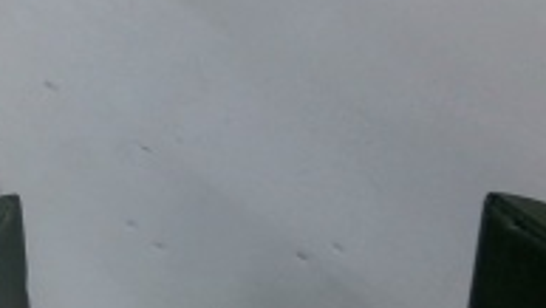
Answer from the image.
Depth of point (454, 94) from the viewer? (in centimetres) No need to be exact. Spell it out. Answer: Nineteen centimetres.
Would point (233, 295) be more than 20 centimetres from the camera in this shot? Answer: No.
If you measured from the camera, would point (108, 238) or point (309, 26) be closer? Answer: Point (108, 238).
